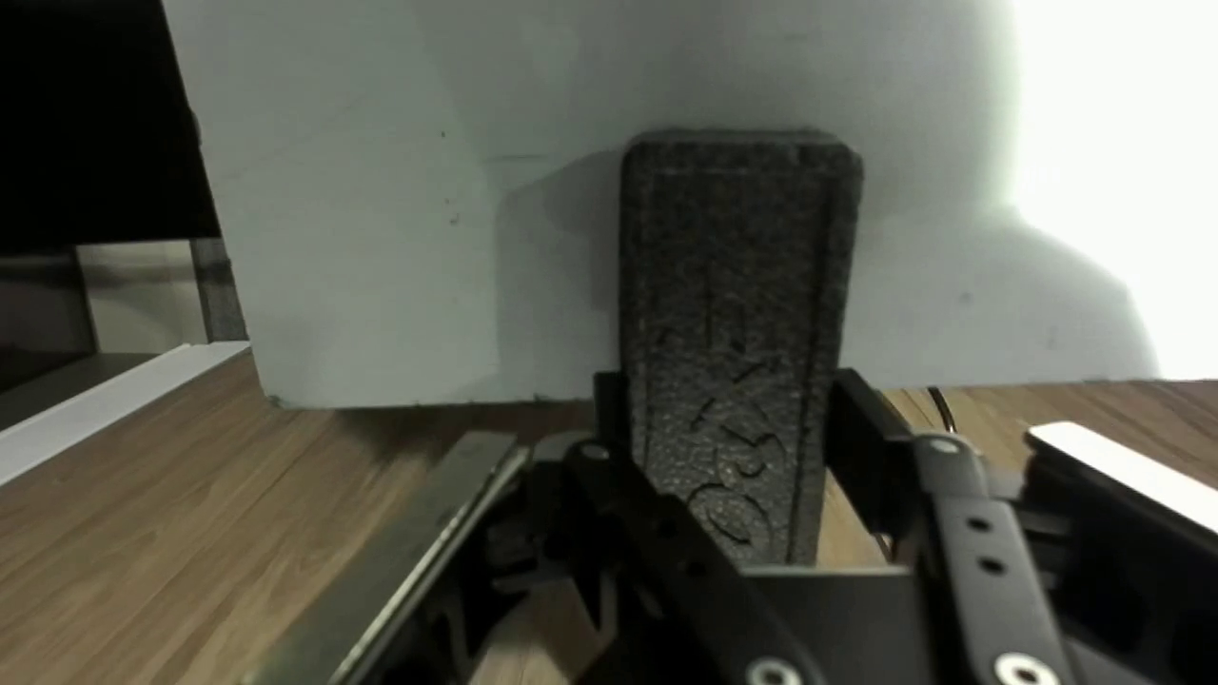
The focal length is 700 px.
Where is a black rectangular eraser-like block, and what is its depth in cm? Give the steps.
Pixel: (737, 198)
Endpoints: (620, 346), (838, 349)
Span in pixels = √((838 − 620)² + (349 − 346)²) = 218 px
Real span ≈ 4.8 cm
Depth = focal length × real span ÷ span in pixels = 700 × 4.8 ÷ 218 = 15.4 cm
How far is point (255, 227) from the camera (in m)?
0.197
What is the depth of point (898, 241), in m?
0.180
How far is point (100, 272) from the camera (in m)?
1.216
